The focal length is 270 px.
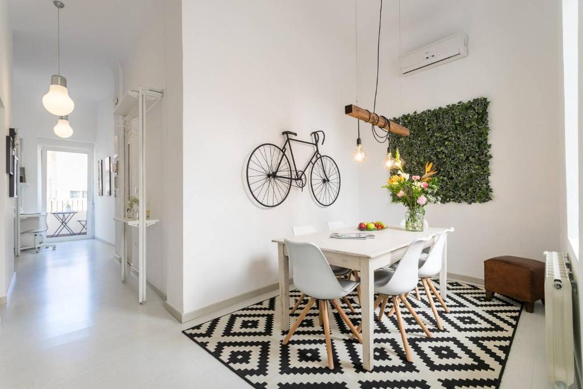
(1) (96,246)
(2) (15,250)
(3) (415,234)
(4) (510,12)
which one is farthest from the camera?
(1) (96,246)

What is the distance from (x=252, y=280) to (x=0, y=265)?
8.71ft

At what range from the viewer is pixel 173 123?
105 inches

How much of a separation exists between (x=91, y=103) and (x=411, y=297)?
314 inches

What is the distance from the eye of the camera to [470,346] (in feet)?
6.70

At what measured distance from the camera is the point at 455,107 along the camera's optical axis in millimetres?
3592

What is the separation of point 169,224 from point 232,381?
62.8 inches

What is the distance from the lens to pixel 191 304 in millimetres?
2562

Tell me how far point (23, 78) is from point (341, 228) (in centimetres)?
648

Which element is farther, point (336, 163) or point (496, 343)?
point (336, 163)

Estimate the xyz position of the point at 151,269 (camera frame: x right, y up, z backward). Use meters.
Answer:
(-1.75, -0.94, -3.43)

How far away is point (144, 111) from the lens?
2922 mm

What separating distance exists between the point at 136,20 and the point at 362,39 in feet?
10.9

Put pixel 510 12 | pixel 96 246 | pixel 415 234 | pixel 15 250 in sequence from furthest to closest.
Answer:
pixel 96 246 > pixel 15 250 > pixel 510 12 > pixel 415 234

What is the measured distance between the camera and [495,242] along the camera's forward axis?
3.37 m

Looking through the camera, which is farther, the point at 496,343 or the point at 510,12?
the point at 510,12

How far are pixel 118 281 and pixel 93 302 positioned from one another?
698 millimetres

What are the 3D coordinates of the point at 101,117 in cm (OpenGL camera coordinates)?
(-454, 185, -654)

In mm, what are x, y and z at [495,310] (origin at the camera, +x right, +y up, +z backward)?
(1982, -1125, -2664)

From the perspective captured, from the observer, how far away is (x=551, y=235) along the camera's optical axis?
297cm

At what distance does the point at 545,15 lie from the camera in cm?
299

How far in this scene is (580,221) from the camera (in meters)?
1.26

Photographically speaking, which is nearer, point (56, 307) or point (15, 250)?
point (56, 307)
